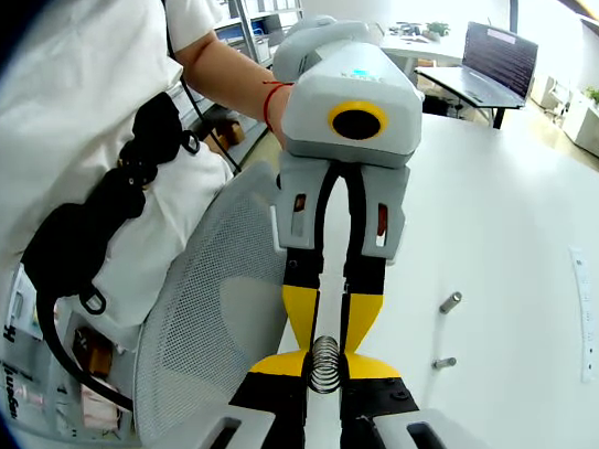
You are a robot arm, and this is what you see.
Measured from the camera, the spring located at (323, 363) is 3.8 inches away.
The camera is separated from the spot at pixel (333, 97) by 3.3 inches.
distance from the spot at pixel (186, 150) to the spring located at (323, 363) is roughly 10.5 inches
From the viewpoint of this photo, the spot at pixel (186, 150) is 9.9 inches away.
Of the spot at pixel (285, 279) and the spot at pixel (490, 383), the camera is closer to the spot at pixel (285, 279).
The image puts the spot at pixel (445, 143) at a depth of 19.2 inches.
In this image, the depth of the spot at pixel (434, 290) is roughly 11.6 inches.
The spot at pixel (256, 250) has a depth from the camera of 13.8 inches.
